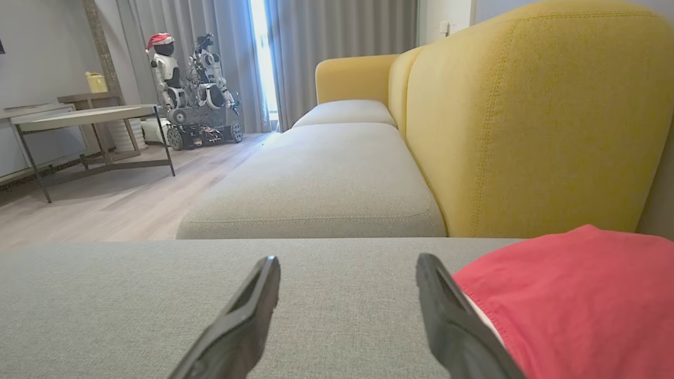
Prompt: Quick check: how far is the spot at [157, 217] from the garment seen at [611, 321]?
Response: Around 180.5 cm.

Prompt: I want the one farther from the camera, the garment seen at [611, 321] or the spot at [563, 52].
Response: It's the spot at [563, 52].

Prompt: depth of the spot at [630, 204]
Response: Roughly 54.2 cm.

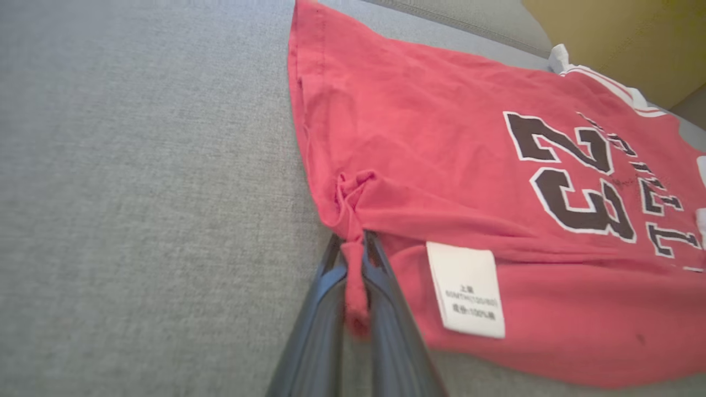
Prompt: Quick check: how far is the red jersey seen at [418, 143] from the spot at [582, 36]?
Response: Around 68.9 cm.

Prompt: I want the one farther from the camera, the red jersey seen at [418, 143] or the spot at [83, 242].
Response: It's the red jersey seen at [418, 143].

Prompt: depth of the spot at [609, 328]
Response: Roughly 11.6 cm.

